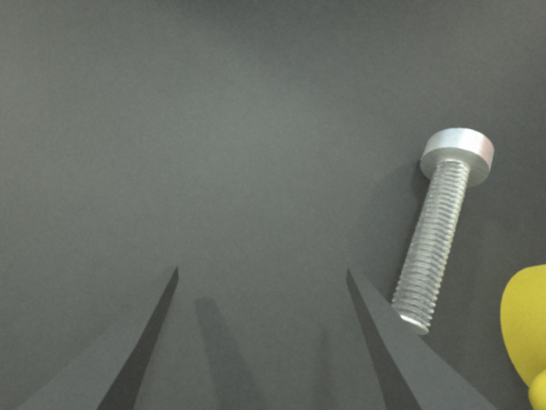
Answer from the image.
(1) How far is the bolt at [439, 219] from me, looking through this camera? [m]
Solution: 0.18 meters
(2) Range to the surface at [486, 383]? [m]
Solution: 0.18 meters
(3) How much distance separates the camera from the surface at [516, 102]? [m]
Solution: 0.27 meters
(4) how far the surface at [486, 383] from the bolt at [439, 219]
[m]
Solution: 0.10 meters
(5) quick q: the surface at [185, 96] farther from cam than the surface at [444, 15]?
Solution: no
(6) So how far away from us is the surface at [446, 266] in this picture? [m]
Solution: 0.20 meters
